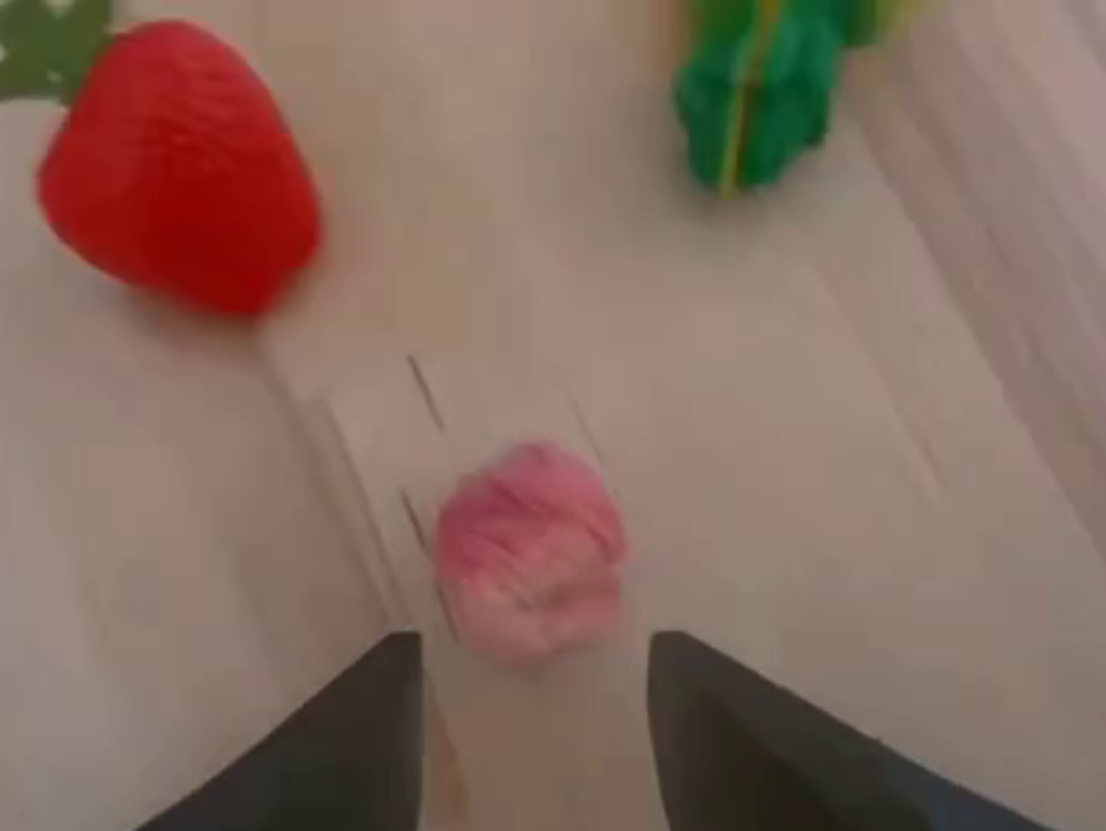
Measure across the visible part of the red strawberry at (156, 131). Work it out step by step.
Real span: about 3.8 cm
Opposite edges: (40, 200), (253, 75)
Apparent span = sqrt((253 - 40)^2 + (200 - 75)^2) = 247 px
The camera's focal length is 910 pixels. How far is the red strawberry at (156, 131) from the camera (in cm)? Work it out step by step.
Distance = focal length * real span / apparent span = 910 * 3.8 / 247 = 14.0 cm
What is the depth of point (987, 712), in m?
0.143
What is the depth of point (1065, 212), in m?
0.161
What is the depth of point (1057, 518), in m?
0.150
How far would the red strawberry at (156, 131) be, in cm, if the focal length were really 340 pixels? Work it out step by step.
Distance = focal length * real span / apparent span = 340 * 3.8 / 247 = 5.2 cm
